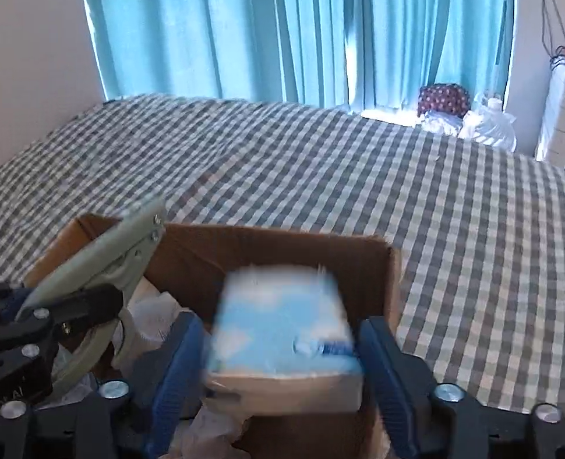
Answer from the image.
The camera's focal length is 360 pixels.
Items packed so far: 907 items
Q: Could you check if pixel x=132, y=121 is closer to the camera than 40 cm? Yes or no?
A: no
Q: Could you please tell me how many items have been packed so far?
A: 907 items
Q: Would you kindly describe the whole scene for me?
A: A gripper with dark fingers is at the bottom of the view, over an open cardboard box. Between the fingers is a blurry light blue and white item, and there is some pale, crumpled material in the box. Behind it is a broad surface covered in dark and light cloth, with blue curtains and a few bags at the far end.
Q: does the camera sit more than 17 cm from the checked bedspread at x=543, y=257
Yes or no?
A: yes
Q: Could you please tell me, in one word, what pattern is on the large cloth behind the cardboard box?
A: Checked
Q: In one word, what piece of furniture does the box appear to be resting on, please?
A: Bed
